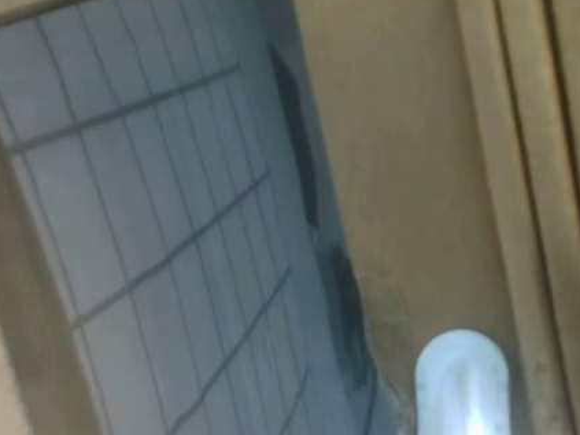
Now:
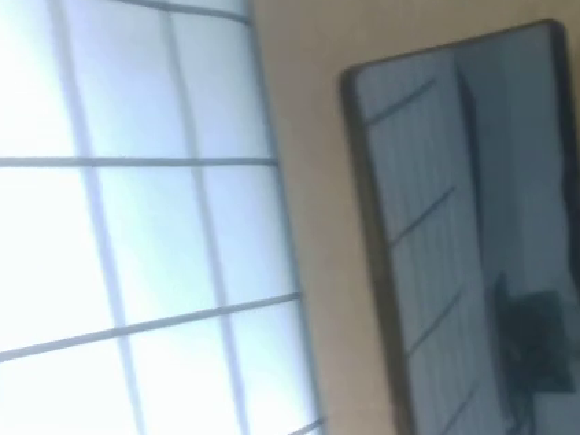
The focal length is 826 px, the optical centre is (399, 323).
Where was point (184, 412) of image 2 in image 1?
out of view
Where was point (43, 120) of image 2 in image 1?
out of view
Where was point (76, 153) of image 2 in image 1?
out of view
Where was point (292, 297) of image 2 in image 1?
out of view
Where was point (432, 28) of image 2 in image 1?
out of view
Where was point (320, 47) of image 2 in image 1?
out of view
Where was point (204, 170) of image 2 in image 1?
out of view
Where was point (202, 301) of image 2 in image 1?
out of view
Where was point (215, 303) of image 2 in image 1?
out of view
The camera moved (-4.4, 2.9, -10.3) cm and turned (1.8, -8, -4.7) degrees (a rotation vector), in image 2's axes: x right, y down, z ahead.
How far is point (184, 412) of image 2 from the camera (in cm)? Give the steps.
Same point in image 1: out of view, so can't triangulate
Depth by eye ~ 25.9 cm
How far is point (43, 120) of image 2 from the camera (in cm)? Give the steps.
Same point in image 1: out of view, so can't triangulate
Depth by eye ~ 22.6 cm
